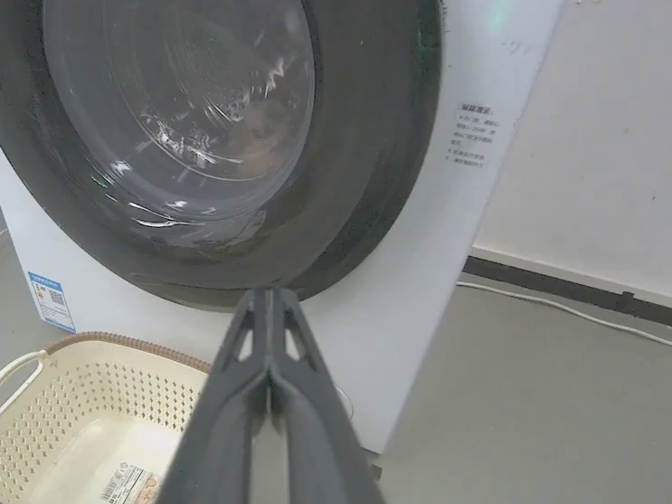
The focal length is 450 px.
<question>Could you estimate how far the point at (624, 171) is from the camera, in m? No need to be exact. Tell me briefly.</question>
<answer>Along the camera's viewing axis, the point at (624, 171) is 0.87 metres out.</answer>
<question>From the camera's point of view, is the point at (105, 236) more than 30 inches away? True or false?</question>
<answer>false</answer>
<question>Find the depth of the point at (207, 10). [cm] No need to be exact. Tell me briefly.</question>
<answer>The distance from the camera to the point at (207, 10) is 41 centimetres.</answer>
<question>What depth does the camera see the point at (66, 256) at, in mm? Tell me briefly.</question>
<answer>In this image, the depth of the point at (66, 256) is roughly 587 millimetres.</answer>
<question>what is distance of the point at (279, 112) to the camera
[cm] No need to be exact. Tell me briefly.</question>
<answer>From where the picture was taken, the point at (279, 112) is about 43 centimetres away.</answer>
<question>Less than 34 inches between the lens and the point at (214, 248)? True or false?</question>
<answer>true</answer>
